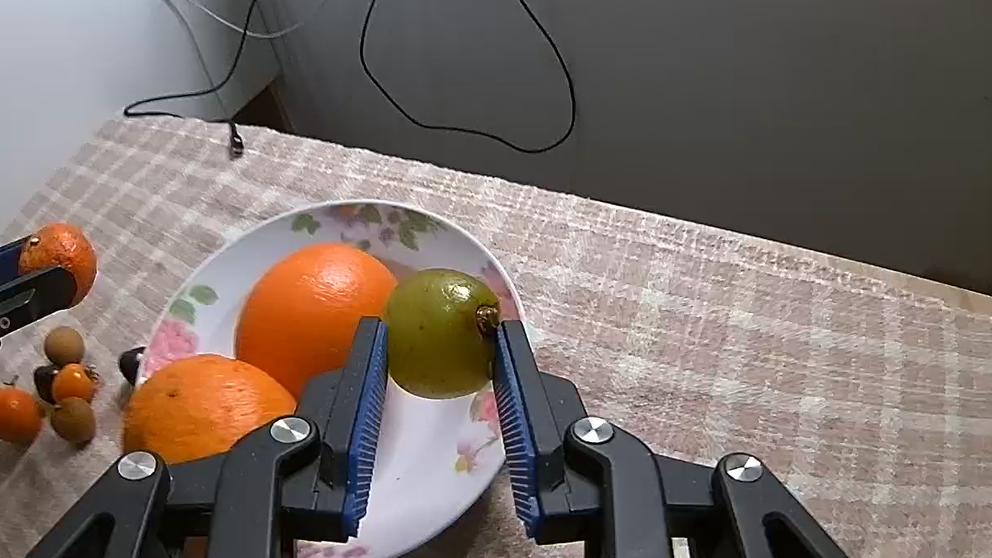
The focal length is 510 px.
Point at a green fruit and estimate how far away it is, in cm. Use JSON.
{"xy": [442, 315], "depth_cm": 11.6}
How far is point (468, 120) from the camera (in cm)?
62.8
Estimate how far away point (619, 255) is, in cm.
24.8
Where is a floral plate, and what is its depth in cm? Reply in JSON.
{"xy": [438, 449], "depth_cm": 17.8}
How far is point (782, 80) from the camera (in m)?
0.398
